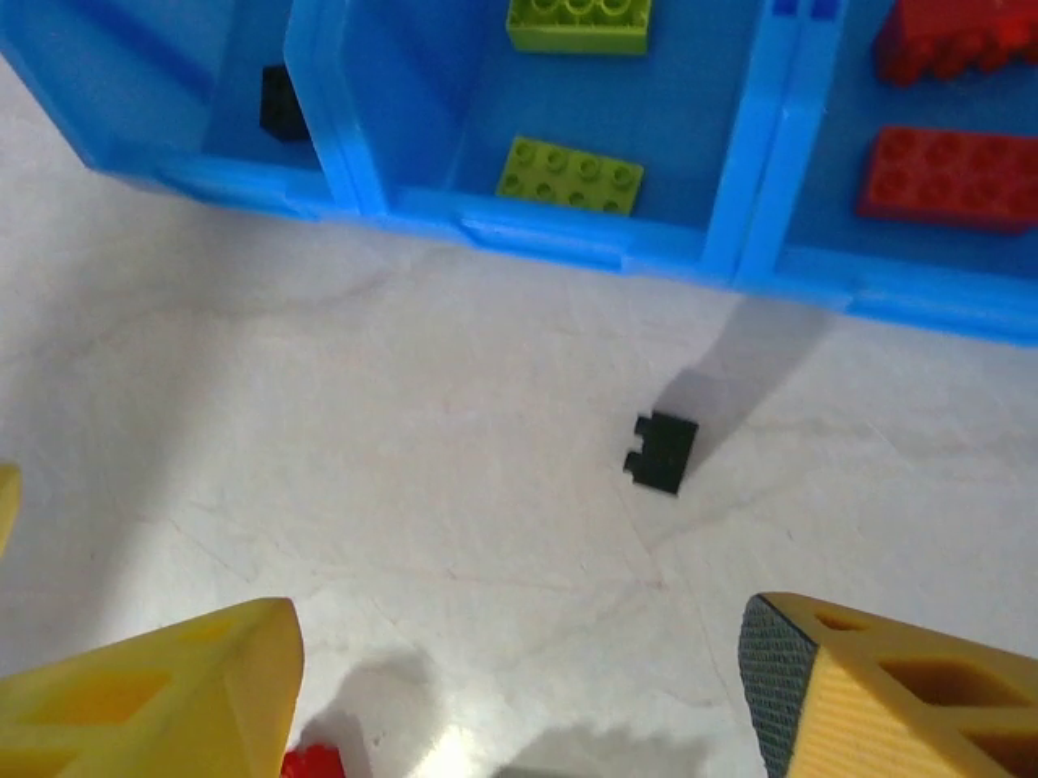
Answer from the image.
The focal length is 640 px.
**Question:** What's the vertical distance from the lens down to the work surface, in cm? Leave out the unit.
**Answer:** 29.8

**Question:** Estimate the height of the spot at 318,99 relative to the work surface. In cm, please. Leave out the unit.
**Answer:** 9.6

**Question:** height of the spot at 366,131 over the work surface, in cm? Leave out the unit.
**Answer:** 8.2

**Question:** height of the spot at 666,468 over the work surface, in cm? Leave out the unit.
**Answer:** 3.2

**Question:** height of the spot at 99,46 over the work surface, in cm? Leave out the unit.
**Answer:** 6.9

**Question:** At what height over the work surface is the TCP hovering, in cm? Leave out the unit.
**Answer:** 20.6

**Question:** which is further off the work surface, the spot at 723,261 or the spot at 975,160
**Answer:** spot at 723,261

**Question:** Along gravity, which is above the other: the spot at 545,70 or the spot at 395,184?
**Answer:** spot at 395,184

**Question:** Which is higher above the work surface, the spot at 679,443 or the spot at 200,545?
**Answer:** spot at 679,443

